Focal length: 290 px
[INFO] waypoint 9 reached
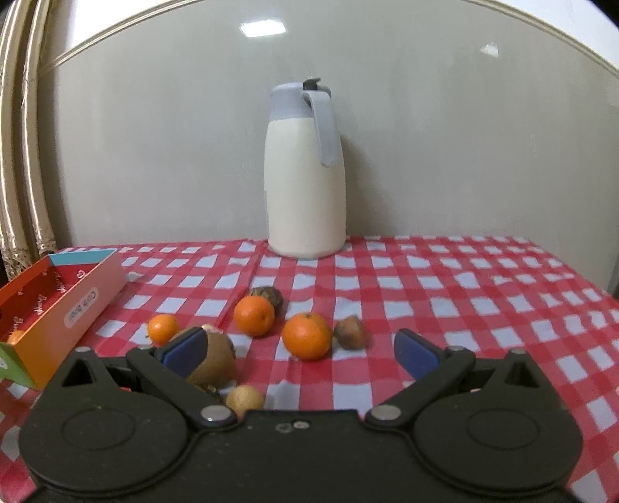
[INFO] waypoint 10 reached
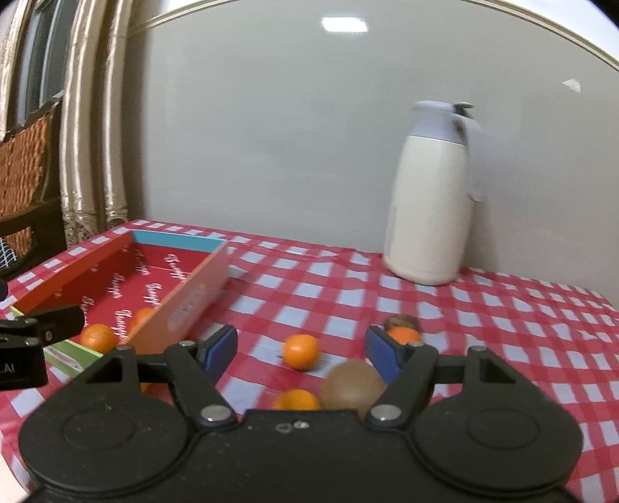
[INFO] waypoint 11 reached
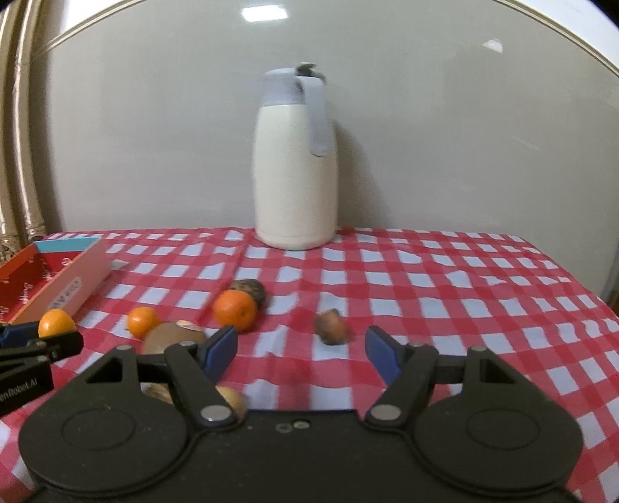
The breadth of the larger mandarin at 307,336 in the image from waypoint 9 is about 1.7 in.
